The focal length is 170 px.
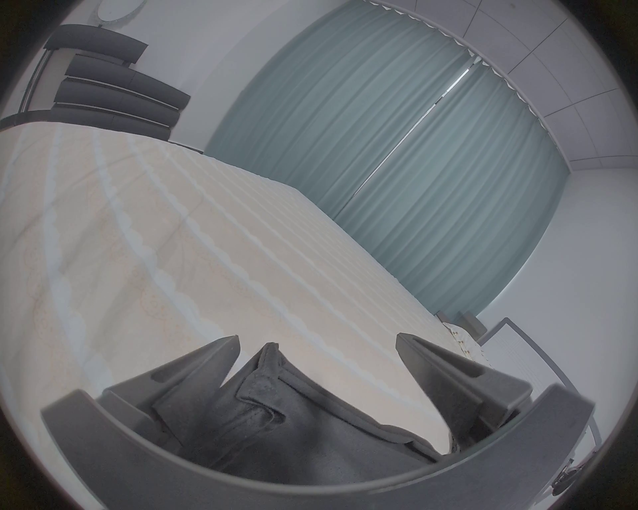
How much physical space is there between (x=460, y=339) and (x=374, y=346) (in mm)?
1190

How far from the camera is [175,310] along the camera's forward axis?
0.099 metres

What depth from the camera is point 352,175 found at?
4.282 ft

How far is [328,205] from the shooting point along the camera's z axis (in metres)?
1.402

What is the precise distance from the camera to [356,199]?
1.341 m

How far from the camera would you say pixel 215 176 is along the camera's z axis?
339 millimetres

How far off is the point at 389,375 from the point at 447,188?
4.958ft

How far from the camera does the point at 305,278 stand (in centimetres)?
27.3

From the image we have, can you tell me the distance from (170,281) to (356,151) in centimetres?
148.7

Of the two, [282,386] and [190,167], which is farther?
[190,167]

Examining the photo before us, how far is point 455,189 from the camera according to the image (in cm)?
112.7

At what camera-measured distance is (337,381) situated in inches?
5.83

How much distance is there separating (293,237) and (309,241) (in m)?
0.074

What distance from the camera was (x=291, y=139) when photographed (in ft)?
4.385

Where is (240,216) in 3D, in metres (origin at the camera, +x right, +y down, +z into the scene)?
(-0.135, -0.067, 0.280)

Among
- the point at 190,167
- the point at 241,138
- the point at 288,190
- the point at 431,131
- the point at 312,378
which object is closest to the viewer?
the point at 312,378

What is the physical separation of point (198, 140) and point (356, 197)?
1768mm

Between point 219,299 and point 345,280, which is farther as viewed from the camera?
point 345,280

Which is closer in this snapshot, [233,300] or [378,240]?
[233,300]

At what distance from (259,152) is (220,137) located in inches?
23.36

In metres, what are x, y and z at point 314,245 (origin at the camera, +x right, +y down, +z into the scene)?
(-0.011, -0.025, 0.436)

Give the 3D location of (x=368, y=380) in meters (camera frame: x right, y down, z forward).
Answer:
(0.060, 0.151, 0.174)

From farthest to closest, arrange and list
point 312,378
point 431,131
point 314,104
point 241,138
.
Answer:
point 241,138 > point 314,104 > point 431,131 > point 312,378
